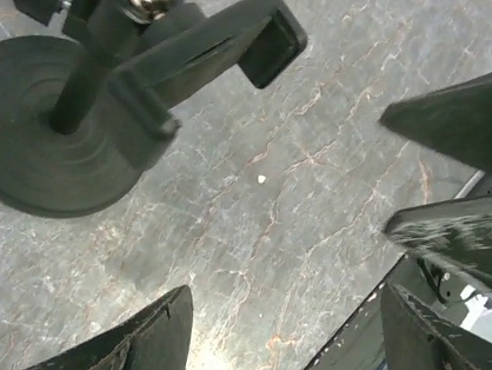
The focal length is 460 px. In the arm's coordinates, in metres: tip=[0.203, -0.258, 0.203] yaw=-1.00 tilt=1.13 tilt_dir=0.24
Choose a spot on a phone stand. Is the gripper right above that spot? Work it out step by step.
Phone stand: pixel (38, 153)
Where the gripper would land: (124, 299)
Gap right in the image ~ -0.060 m
Gap up in the image ~ 0.085 m
Image right, in the arm's axes = (cos(yaw), sin(yaw)) = (cos(-1.00), sin(-1.00)) = (0.540, -0.841)
Image up, in the arm's axes = (-sin(yaw), cos(yaw)) = (0.841, 0.540)
Move = gap right * image right + gap up * image up = -0.060 * (0.540, -0.841) + 0.085 * (0.841, 0.540) = (0.039, 0.096) m
Target = tip + move = (0.203, -0.258) + (0.039, 0.096) = (0.242, -0.162) m
Length of the move = sqrt(0.039**2 + 0.096**2) = 0.104 m
Lined up (within 0.02 m)? 0.104 >= 0.02, so no
